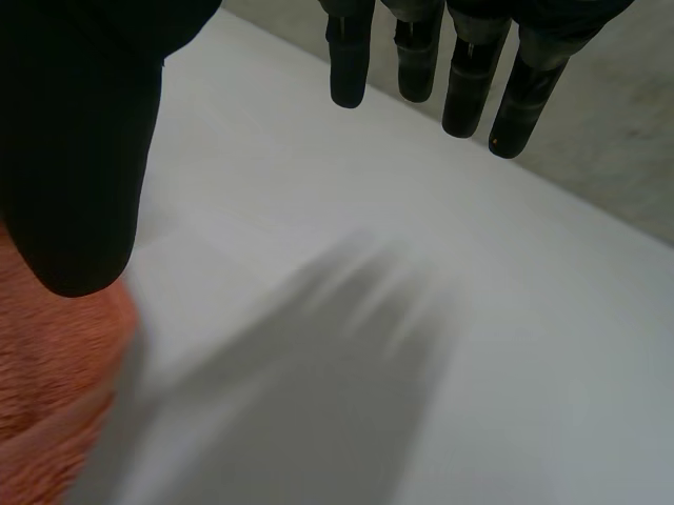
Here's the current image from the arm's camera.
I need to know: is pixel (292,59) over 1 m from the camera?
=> no
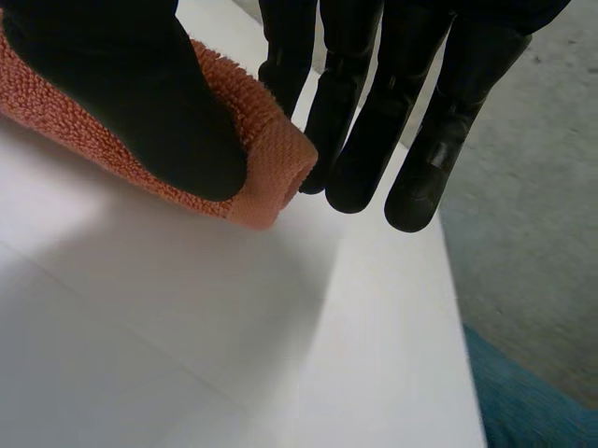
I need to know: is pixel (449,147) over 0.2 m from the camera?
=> no
